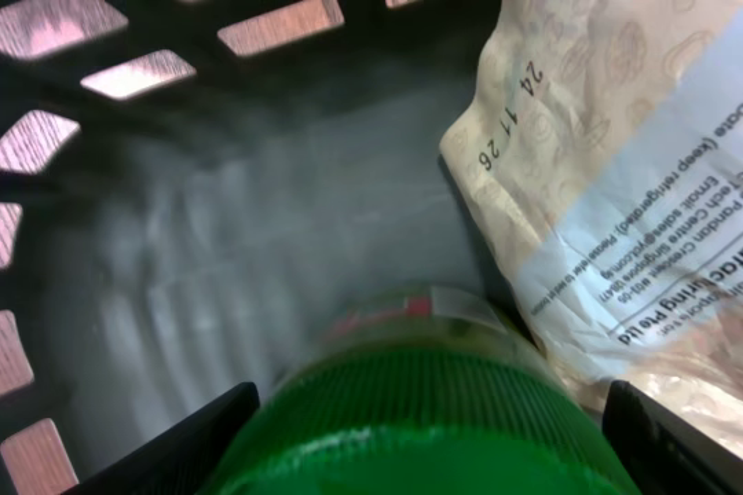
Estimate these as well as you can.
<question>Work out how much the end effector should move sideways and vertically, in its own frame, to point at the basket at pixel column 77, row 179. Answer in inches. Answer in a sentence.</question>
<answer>To line the gripper up with the basket at pixel column 77, row 179 in its own frame, it should move 3.7 inches left and 1.5 inches up.</answer>
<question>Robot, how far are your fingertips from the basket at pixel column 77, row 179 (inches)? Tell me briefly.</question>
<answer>Roughly 4.3 inches.</answer>
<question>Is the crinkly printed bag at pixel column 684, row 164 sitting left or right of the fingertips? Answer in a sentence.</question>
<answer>For the crinkly printed bag at pixel column 684, row 164, it's right.</answer>
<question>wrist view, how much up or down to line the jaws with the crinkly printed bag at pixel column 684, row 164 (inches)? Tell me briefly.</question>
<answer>Around 2.2 inches up, I think.</answer>
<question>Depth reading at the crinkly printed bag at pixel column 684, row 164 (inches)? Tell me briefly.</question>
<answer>Looks like 2.4 inches.</answer>
